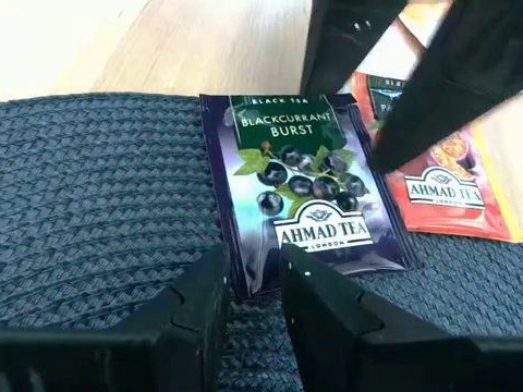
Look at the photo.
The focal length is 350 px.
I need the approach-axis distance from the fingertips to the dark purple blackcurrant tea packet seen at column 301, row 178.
2.5 centimeters

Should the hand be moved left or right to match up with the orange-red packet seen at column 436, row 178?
right

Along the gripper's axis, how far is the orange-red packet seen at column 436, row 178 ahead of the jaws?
3.9 centimeters

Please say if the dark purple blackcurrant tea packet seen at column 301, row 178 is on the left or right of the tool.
right

